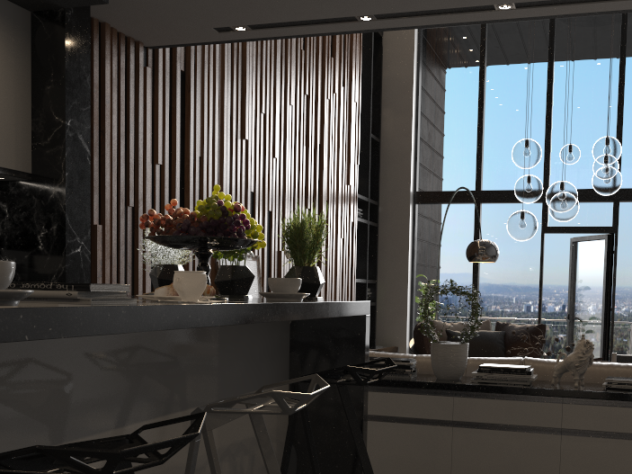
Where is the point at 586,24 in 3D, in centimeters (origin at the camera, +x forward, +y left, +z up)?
(1004, -337, 262)

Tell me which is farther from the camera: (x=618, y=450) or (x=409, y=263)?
(x=409, y=263)

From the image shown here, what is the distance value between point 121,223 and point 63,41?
108 cm

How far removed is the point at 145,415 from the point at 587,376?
3051 mm

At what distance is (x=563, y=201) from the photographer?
5.92m

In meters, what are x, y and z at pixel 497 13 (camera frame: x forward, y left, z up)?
(4.25, -0.95, 1.15)

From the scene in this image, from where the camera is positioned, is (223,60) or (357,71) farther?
(357,71)

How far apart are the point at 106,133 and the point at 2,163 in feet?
2.49

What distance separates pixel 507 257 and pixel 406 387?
6.24 metres

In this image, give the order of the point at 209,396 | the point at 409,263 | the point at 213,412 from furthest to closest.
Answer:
1. the point at 409,263
2. the point at 209,396
3. the point at 213,412

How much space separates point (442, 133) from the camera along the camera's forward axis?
1057 cm

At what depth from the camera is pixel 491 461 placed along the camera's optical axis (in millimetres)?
4060

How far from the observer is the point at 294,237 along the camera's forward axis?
273 cm

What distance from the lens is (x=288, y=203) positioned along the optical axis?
714cm

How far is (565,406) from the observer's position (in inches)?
156

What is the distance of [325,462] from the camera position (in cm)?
284

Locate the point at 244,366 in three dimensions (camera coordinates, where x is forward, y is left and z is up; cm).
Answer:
(257, 23, -42)

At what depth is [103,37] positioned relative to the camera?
465 cm

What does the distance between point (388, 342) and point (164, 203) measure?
5.73m

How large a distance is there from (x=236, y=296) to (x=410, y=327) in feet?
25.6

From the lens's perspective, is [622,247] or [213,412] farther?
[622,247]

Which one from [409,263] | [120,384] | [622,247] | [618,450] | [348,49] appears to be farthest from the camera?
[409,263]

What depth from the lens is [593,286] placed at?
9975 millimetres
